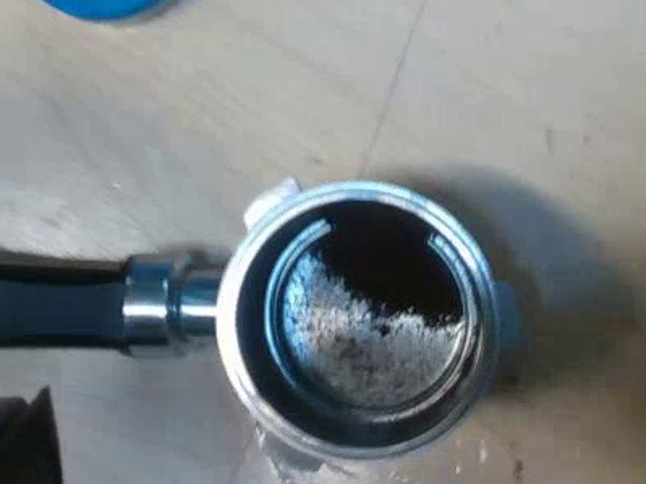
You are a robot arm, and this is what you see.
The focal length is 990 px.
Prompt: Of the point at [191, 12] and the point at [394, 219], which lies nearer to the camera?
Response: the point at [394, 219]

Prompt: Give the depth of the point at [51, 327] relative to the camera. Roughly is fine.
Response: about 240 mm

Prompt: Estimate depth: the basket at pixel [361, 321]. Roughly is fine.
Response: about 226 mm

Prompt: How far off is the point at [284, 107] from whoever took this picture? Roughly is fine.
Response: about 251 mm

